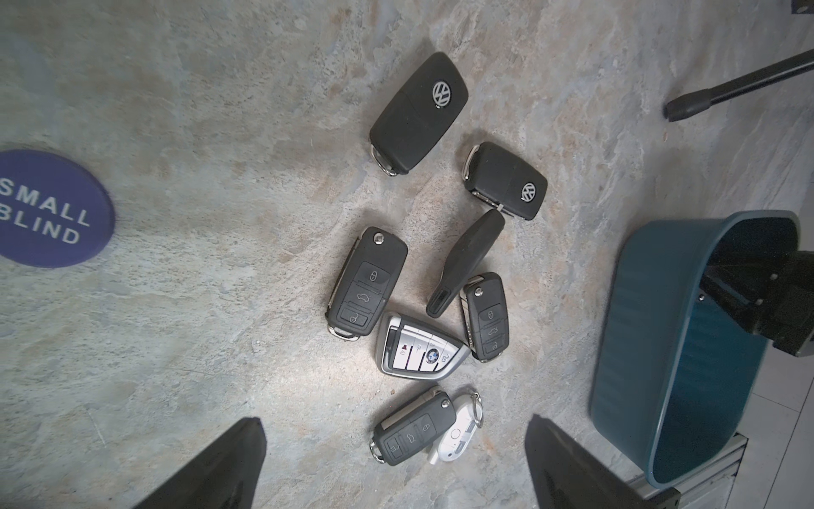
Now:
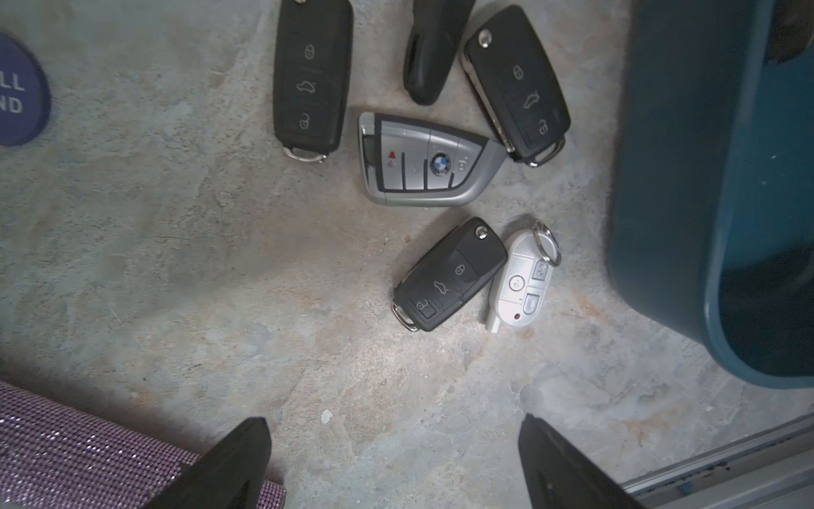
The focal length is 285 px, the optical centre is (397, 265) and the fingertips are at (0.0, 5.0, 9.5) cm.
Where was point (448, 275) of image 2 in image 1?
[417, 430]
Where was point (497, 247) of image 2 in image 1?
[452, 413]
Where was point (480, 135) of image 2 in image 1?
[459, 340]
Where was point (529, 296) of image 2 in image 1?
[460, 442]
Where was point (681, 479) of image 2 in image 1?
out of view
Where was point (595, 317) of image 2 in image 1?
[490, 450]
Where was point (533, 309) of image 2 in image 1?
[460, 450]
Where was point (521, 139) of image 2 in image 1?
[481, 349]
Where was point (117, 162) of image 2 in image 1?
[164, 301]
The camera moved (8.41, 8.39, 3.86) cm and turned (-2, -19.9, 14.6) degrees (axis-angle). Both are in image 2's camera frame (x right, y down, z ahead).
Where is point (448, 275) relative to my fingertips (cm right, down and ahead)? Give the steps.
Match in image 1: (417, 430)
Lens distortion: small, but non-square pixels can throw off triangulation
Estimated depth ≈ 15.1 cm
Right of the camera = (x − centre x) × depth ÷ focal length = (448 − 397) × 15.1 ÷ 285 = 2.7 cm
Down from the camera = (y − centre y) × depth ÷ focal length = (275 − 265) × 15.1 ÷ 285 = 0.5 cm
Offset = (right, down, depth) − fingertips = (2.7, 0.5, 15.1) − (0.0, 5.0, 9.5) = (2.7, -4.5, 5.6) cm
Would the fingertips close on that exact spot? no
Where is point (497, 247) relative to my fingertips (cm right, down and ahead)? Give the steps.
Match in image 1: (452, 413)
Lens distortion: small, but non-square pixels can throw off triangulation
Estimated depth ≈ 15.0 cm
Right of the camera = (x − centre x) × depth ÷ focal length = (497 − 397) × 15.0 ÷ 285 = 5.3 cm
Down from the camera = (y − centre y) × depth ÷ focal length = (247 − 265) × 15.0 ÷ 285 = -0.9 cm
Offset = (right, down, depth) − fingertips = (5.3, -0.9, 15.0) − (0.0, 5.0, 9.5) = (5.3, -5.9, 5.5) cm
Would the fingertips close on that exact spot? no
